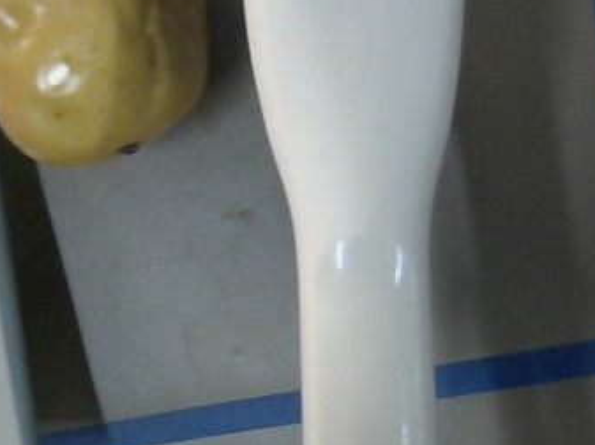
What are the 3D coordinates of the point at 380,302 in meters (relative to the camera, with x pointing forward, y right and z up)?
(0.144, 0.015, -0.014)

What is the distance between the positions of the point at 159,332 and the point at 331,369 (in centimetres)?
10.8

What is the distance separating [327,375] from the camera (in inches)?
5.69

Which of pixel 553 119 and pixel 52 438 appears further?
pixel 52 438

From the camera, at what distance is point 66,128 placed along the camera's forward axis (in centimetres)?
18.4

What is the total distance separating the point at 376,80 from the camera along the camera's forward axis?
5.90 inches

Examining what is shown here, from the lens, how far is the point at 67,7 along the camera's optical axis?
18.0 centimetres

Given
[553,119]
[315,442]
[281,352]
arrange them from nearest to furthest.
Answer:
1. [315,442]
2. [553,119]
3. [281,352]

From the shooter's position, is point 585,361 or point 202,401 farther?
point 202,401

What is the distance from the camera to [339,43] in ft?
0.491

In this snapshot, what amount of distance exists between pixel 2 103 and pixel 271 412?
0.374 feet

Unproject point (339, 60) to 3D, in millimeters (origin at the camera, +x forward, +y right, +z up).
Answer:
(150, 8, 29)

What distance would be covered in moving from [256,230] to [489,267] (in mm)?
66

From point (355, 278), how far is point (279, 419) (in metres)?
0.106

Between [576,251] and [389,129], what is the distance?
92mm

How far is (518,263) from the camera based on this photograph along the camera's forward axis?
221 millimetres

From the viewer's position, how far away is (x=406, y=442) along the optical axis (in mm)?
142

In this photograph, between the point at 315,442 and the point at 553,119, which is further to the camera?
the point at 553,119

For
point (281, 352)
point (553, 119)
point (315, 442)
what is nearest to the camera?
point (315, 442)

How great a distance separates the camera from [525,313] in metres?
0.222

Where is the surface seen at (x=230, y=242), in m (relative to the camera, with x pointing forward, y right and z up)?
(0.234, -0.019, -0.006)

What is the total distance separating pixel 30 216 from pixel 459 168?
4.96 inches

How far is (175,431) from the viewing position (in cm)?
24.5
